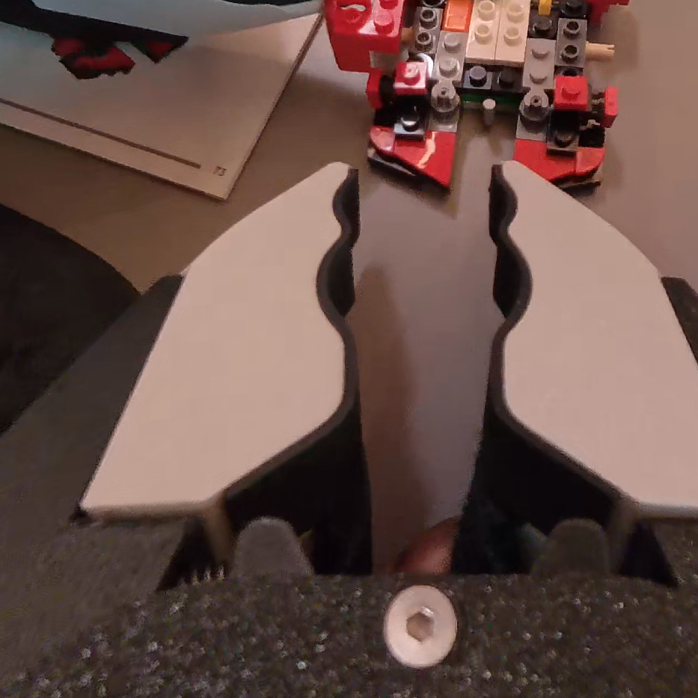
I want to know how far pixel (437,41) is from the camera. Reply in plain English. Answer: The depth of pixel (437,41) is 150 mm.
What's the depth to pixel (147,472)? Reply in plain English. Answer: Pixel (147,472) appears at a camera distance of 74 mm.
What's the distance to pixel (51,29) from the camera position? Reply in plain English. Answer: The range from the camera to pixel (51,29) is 175 mm.
Pick the nearer of pixel (162,468) and pixel (75,187). Reply in plain English. Answer: Of pixel (75,187) and pixel (162,468), the one nearer the lens is pixel (162,468).
If I'm looking through this camera, how far away is pixel (550,468)? Reply in plain English. Answer: The scene depth at pixel (550,468) is 70 mm.
Please tell me the depth of pixel (328,580) as seen from the camera. Reply in plain English. Answer: Pixel (328,580) sits 60 mm from the camera.
Could you tell me how far apart pixel (328,580) and pixel (75,187) really are? Reply in plain English. Answer: The vector from pixel (328,580) to pixel (75,187) has a length of 156 mm.
